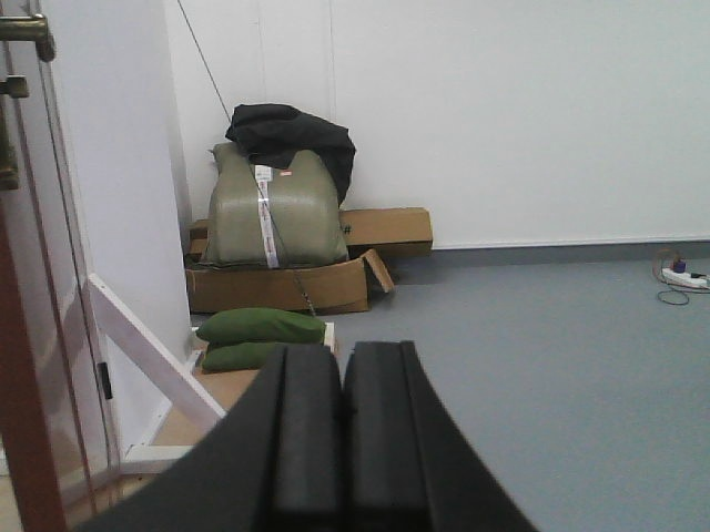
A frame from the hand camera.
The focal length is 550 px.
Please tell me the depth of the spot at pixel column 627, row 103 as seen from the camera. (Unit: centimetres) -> 273.9
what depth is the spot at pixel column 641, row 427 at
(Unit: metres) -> 1.628
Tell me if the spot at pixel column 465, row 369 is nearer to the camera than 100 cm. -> No.
